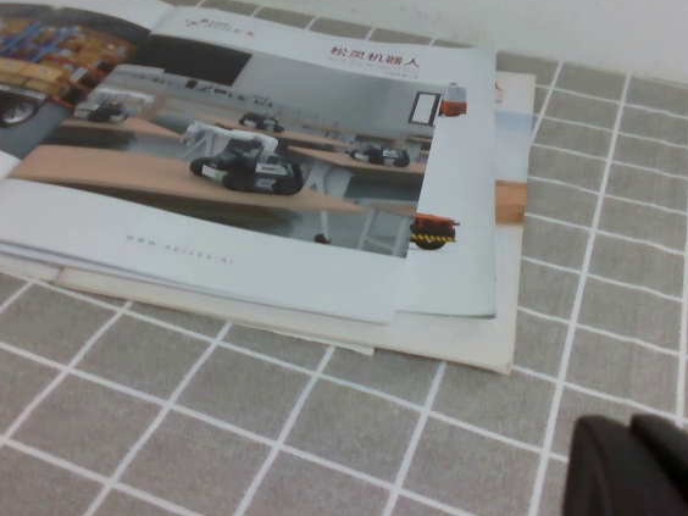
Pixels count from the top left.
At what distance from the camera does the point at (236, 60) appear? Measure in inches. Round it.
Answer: 20 inches.
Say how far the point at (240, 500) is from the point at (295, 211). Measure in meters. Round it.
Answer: 0.16 meters.
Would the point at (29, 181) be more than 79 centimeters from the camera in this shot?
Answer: No.
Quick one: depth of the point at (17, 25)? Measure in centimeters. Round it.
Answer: 52 centimeters.
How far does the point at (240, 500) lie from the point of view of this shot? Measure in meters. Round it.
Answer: 0.27 meters.
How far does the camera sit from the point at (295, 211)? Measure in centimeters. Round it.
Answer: 38 centimeters.
